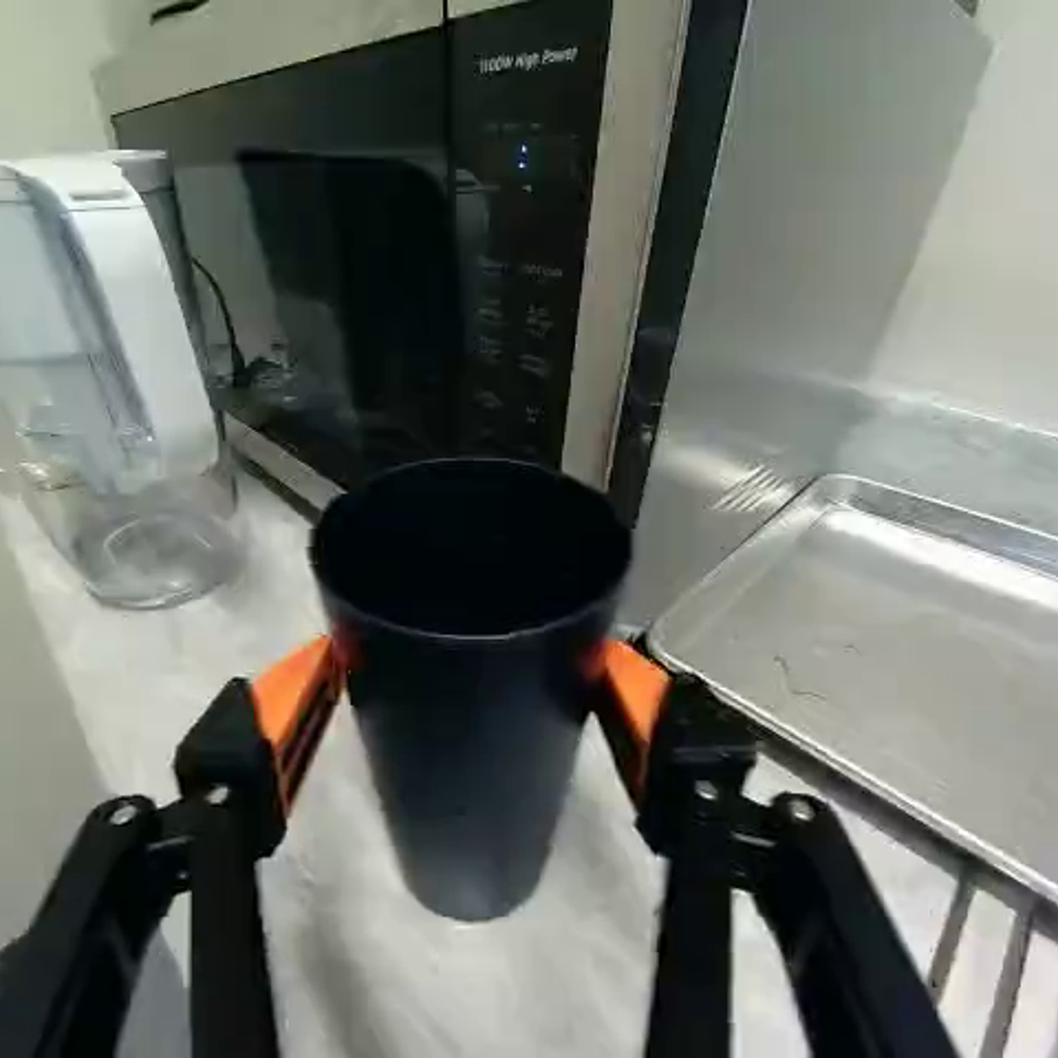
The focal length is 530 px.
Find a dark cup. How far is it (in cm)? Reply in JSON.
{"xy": [470, 574], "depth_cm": 19.6}
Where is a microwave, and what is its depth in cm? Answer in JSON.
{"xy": [417, 181], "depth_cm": 20.7}
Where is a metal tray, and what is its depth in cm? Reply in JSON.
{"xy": [946, 651], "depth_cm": 32.7}
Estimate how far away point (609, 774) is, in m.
0.263
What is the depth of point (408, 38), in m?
0.180
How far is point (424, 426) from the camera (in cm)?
27.1
